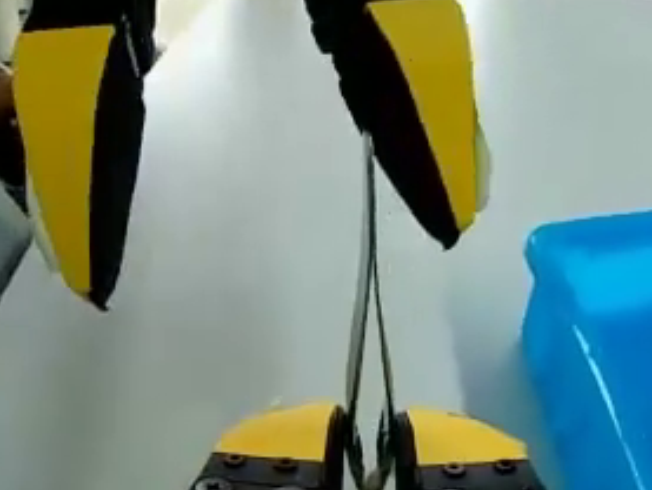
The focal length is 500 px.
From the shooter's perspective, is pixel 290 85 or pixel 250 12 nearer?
pixel 290 85

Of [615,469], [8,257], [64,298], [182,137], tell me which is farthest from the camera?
[182,137]

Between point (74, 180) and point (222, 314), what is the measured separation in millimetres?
148

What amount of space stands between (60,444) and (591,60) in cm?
49.9

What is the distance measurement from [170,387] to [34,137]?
0.448ft

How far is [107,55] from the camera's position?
7.6cm

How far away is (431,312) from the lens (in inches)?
8.07

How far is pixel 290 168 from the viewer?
294 mm

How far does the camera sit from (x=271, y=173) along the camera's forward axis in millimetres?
292

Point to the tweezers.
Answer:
[370, 293]

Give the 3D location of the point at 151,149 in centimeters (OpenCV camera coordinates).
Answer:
(-12.1, -6.3, 32.5)

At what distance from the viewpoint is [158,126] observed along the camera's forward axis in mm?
350

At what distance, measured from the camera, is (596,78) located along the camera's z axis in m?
0.37

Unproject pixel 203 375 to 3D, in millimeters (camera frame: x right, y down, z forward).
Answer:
(-49, 52, 190)

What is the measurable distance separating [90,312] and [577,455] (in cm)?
20.9

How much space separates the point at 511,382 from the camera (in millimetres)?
175

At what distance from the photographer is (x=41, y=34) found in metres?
0.08

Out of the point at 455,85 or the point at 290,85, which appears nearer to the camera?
the point at 455,85
